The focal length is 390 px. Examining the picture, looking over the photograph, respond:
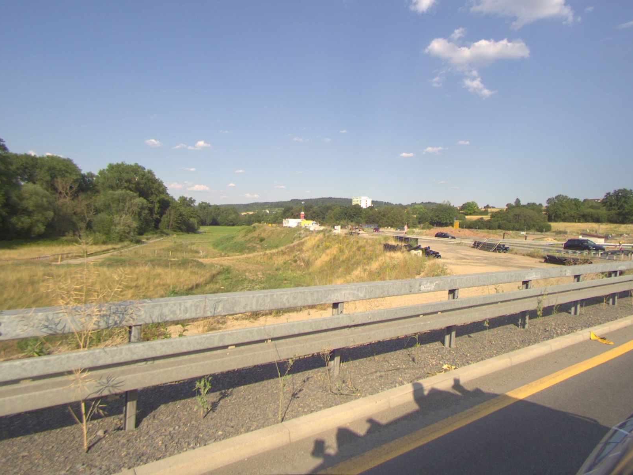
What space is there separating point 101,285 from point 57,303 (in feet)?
32.0

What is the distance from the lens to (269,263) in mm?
77576

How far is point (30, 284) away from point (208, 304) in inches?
1241

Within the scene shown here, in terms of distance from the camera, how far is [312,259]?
73174mm

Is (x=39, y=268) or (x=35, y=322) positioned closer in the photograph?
(x=35, y=322)

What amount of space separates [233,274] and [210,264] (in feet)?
45.0

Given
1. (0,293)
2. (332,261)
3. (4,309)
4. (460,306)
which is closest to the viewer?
(460,306)

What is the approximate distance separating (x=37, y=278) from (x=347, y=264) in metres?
41.6

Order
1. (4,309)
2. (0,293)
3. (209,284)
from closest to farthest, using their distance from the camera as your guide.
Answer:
(4,309), (0,293), (209,284)

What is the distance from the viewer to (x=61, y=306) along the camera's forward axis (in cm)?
3814

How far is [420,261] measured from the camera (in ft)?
101

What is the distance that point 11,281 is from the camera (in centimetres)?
5054

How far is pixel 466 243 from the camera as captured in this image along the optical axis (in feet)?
200

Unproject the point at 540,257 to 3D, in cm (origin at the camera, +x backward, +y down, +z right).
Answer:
(-4464, 212, 2515)

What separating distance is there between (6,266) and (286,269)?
44.2 metres

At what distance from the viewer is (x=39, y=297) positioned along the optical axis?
136 ft

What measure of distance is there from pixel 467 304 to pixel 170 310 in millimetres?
23529

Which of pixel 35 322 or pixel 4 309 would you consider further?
pixel 4 309

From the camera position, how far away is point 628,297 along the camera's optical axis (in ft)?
31.4

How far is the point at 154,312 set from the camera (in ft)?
96.2

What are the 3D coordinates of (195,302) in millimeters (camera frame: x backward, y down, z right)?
(-32646, 5230, -10080)

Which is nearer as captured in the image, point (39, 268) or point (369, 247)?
point (369, 247)

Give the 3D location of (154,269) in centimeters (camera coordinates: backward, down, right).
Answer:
(-6518, 510, -2699)
